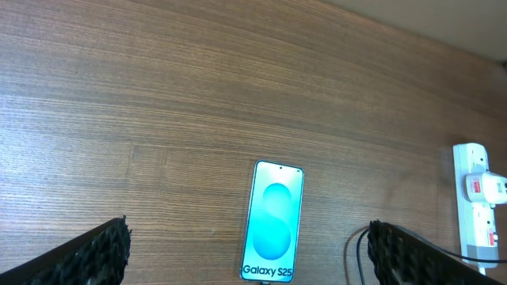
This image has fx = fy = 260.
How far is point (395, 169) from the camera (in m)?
0.417
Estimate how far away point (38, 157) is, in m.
0.268
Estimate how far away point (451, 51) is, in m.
0.527
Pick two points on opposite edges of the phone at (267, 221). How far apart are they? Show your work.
Actual size ≈ 6.9 cm
Opposite edges: (247, 219), (298, 226)
Size in pixels = √((298 - 247)² + (226 - 219)²) = 51 px
